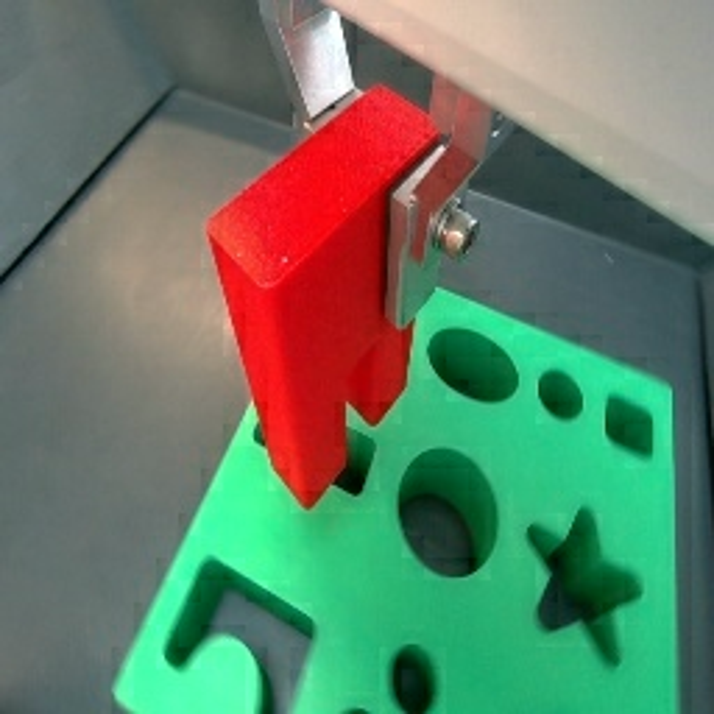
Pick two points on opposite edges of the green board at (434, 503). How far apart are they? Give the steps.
True size ≈ 25.0 cm
Opposite edges: (204, 503), (673, 503)
Apparent size = 673 − 204 = 469 px
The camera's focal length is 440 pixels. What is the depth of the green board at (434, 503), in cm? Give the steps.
Depth = focal length × true size ÷ apparent size = 440 × 25.0 ÷ 469 = 23.5 cm
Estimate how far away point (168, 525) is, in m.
0.27
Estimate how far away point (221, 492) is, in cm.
23.1
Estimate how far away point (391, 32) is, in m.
0.09
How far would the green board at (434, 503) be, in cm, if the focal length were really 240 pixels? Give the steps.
Depth = focal length × true size ÷ apparent size = 240 × 25.0 ÷ 469 = 12.8 cm
